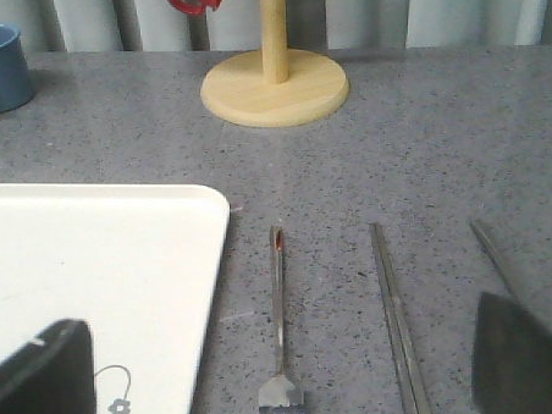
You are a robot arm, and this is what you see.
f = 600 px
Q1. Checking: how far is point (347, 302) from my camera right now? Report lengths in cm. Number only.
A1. 38.6

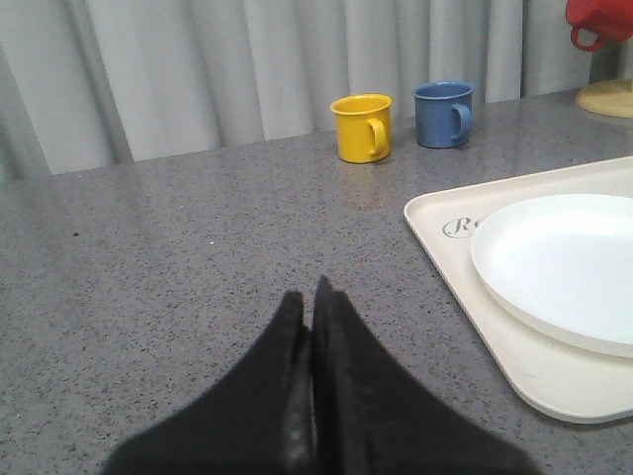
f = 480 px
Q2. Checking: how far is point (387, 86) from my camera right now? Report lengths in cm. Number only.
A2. 72.5

